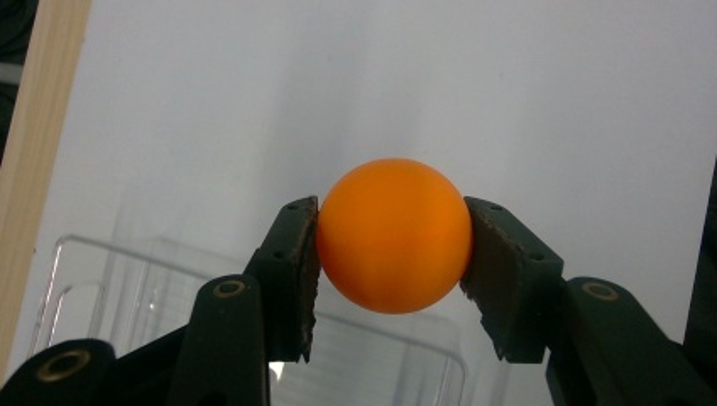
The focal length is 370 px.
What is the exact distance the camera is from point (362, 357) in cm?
26.1

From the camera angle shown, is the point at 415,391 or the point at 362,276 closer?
the point at 362,276

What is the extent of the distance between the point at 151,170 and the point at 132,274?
92 mm

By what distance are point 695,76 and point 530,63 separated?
9.5 centimetres

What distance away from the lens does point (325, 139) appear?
0.921 feet

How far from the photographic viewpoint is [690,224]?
8.69 inches

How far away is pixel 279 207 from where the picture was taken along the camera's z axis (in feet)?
0.94

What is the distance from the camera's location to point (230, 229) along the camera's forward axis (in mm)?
295

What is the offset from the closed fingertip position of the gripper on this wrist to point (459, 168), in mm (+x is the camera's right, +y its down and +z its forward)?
(60, -32, 142)

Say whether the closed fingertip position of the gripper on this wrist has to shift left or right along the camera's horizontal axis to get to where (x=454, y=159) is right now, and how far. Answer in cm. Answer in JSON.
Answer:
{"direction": "right", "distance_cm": 5.7}

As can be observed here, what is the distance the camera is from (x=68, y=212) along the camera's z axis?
0.34 m

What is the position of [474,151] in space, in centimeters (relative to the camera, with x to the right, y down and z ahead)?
(8.0, -3.6, 25.4)

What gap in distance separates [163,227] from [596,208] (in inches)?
12.89

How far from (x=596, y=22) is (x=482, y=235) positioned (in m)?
0.24

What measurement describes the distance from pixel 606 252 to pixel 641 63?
0.404 ft

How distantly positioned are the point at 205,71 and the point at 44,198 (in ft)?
0.66

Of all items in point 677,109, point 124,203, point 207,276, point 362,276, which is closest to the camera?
point 362,276

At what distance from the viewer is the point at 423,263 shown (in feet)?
0.25

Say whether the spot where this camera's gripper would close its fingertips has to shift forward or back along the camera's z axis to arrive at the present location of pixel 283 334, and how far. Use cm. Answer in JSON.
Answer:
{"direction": "back", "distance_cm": 4.7}

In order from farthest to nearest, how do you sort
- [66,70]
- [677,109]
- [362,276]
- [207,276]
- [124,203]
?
[66,70]
[124,203]
[207,276]
[677,109]
[362,276]

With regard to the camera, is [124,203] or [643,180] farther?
[124,203]

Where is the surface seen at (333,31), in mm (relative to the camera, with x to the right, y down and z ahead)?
(-19, -134, 285)

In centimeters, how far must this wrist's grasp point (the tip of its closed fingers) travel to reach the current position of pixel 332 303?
17.2

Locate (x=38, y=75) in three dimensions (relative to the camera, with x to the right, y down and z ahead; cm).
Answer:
(-32.9, -13.2, 37.4)

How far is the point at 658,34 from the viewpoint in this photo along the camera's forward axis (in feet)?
0.76

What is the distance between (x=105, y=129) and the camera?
1.090ft
